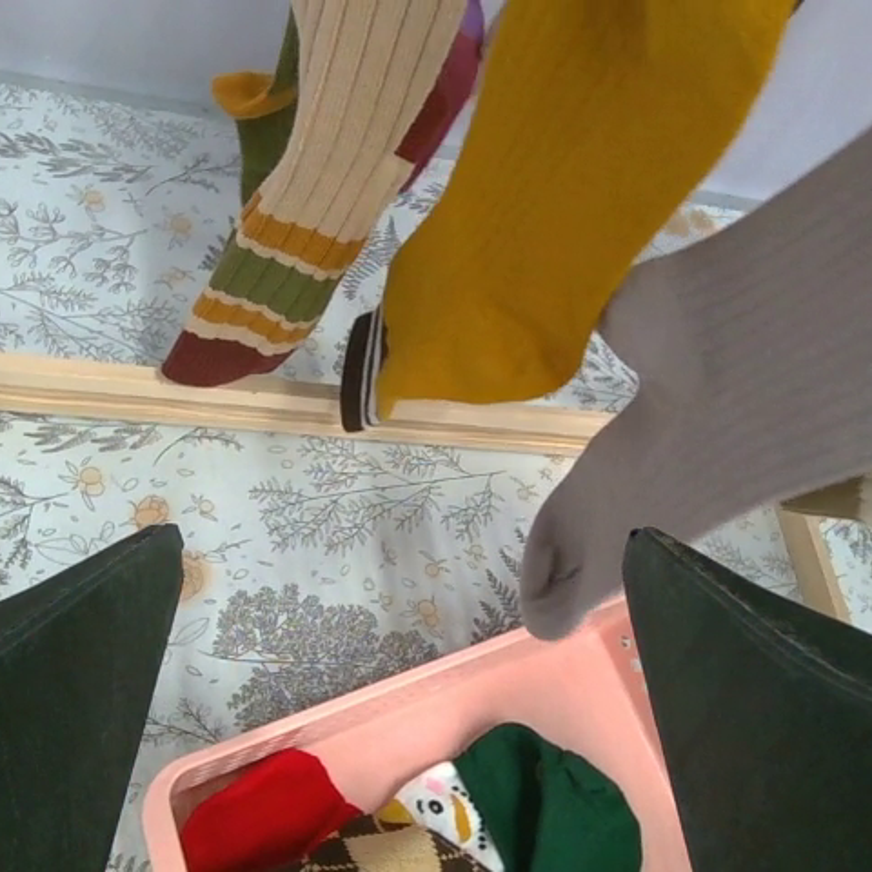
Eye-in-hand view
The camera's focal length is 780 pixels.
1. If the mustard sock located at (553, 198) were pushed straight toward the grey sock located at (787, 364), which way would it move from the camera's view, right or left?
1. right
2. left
1
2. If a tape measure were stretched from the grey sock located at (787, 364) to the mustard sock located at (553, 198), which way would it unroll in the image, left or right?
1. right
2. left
2
